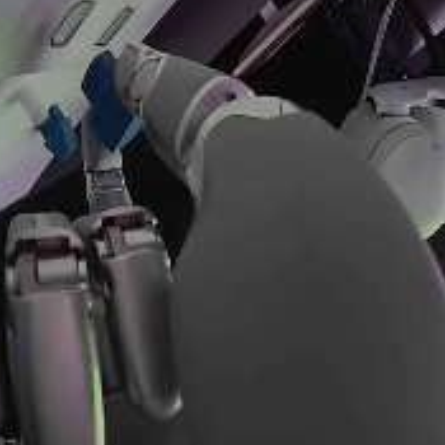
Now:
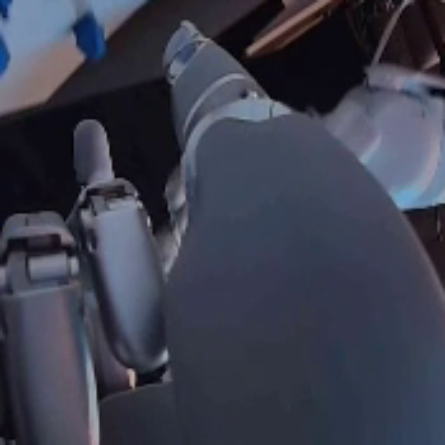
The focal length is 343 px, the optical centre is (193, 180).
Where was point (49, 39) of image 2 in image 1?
[16, 144]
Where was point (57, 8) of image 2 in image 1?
[12, 118]
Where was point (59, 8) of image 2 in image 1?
[15, 117]
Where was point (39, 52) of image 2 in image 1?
[8, 157]
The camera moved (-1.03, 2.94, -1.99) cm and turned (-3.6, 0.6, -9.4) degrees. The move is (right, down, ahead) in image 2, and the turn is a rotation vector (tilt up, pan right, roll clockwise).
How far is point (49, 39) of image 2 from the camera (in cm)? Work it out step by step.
In image 1: (16, 144)
Lens distortion: too large to triangulate
Estimated depth ~ 22.3 cm
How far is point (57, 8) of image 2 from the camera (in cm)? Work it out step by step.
In image 1: (12, 118)
Lens distortion: too large to triangulate
Estimated depth ~ 19.3 cm
